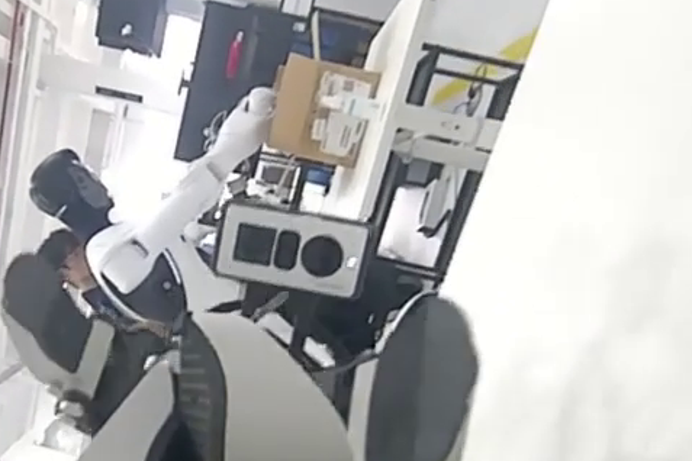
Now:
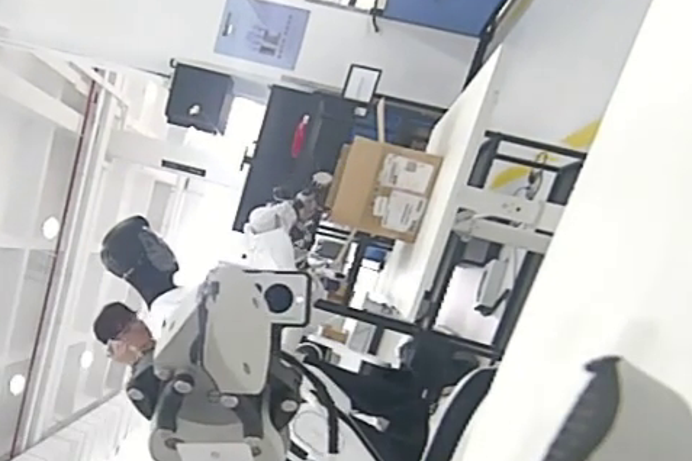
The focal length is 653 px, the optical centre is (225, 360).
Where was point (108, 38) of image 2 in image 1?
out of view
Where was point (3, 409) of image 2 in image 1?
out of view
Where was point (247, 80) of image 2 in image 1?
out of view
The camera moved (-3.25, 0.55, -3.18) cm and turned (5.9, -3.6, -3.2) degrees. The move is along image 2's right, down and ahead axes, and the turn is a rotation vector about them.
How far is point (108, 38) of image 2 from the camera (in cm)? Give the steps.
Match in image 1: out of view, so can't triangulate
Depth by eye ≈ 392.8 cm
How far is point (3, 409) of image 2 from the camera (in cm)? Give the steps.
Match in image 1: out of view, so can't triangulate
Depth by eye ≈ 548.5 cm
